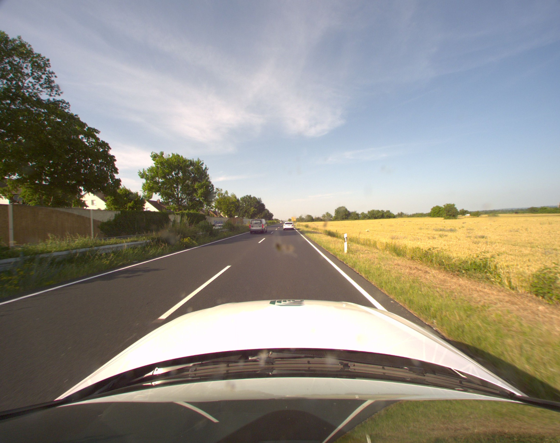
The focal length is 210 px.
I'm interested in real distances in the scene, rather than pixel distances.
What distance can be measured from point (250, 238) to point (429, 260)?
1367 cm

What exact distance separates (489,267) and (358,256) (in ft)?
14.2

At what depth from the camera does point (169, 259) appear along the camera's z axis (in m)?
8.81

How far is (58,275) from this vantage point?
5.82 m

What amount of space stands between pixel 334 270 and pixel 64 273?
7939 mm

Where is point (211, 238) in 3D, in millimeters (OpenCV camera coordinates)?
(-6066, 1474, 17570)

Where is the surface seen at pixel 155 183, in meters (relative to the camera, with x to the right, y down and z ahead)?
(-27.35, -7.67, 44.74)

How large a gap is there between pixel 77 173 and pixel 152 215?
9.59m

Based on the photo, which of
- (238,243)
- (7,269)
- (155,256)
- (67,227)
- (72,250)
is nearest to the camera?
(7,269)

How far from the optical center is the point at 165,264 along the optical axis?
7525mm

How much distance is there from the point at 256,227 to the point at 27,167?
2079cm

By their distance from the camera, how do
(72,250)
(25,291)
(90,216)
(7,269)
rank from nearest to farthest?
(25,291) < (7,269) < (72,250) < (90,216)

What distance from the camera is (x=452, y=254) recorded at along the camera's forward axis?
358 inches

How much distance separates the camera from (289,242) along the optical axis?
14697 millimetres

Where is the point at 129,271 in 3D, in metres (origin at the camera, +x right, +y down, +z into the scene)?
(-4.93, 1.61, 6.68)

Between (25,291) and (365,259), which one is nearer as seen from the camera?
(25,291)

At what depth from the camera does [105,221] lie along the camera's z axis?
74.0 feet

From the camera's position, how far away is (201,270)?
6.69m

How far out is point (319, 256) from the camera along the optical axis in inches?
352

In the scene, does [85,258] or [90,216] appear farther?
[90,216]

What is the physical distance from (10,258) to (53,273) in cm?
97

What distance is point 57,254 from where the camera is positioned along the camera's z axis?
21.4 feet

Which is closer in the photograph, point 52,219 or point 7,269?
point 7,269
